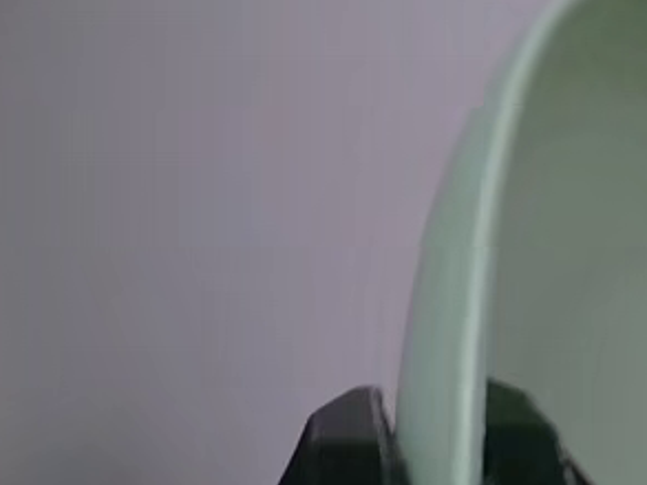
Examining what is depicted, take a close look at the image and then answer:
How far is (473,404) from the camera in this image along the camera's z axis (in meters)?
0.071

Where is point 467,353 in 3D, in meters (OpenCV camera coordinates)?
(0.012, 0.010, 0.073)

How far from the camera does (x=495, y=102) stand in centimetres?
8.9

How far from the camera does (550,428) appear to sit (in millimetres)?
74

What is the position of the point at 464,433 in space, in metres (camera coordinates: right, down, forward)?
(0.012, 0.016, 0.070)

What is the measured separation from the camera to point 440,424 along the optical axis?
0.072 meters

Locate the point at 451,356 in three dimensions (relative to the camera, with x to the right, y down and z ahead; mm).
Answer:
(11, 10, 74)

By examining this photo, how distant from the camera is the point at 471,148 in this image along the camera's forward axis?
8.8 cm

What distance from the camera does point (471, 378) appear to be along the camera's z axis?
0.237ft

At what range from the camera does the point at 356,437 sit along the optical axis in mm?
72

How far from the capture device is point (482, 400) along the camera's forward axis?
7.2cm

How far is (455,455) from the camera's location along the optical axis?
69 mm
